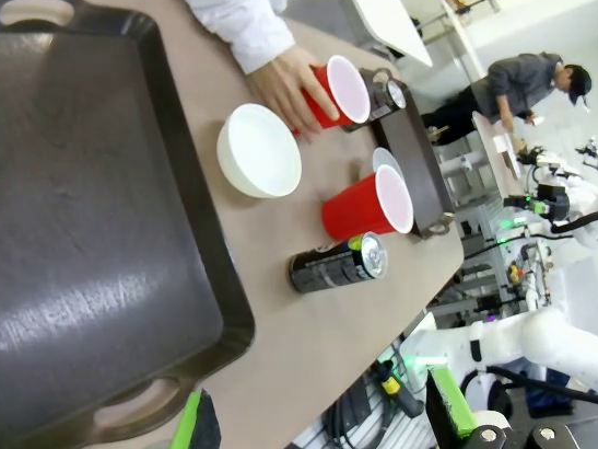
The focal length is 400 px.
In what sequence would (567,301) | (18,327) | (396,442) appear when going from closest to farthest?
(18,327), (396,442), (567,301)

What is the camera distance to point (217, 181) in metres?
0.433

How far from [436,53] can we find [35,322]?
148.74 inches

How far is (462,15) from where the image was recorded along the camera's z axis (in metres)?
3.227

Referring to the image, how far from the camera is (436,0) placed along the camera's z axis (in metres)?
3.209

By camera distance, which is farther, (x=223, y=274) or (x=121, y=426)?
(x=223, y=274)

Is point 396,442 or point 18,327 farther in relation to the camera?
point 396,442

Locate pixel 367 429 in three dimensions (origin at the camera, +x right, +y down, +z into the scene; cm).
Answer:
(14.6, 42.8, 74.6)

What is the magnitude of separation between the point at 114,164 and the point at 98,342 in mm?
165

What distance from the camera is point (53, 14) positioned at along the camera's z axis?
0.315 m

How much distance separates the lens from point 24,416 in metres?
0.221

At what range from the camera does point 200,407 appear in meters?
0.110

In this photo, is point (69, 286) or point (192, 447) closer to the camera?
point (192, 447)

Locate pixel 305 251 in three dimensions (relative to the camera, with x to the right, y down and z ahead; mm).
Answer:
(9, 35, 512)

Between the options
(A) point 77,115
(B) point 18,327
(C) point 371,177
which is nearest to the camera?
(B) point 18,327

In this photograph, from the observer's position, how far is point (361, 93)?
0.539m

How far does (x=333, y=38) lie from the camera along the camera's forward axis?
2.578ft

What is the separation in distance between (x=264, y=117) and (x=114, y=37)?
197mm

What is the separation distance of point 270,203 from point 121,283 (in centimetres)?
21.8

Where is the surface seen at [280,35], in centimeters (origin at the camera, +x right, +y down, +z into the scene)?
(-2.4, -24.8, 48.1)

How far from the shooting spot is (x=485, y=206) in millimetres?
2445

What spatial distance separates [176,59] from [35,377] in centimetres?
37.3

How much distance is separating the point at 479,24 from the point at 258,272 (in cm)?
375.2
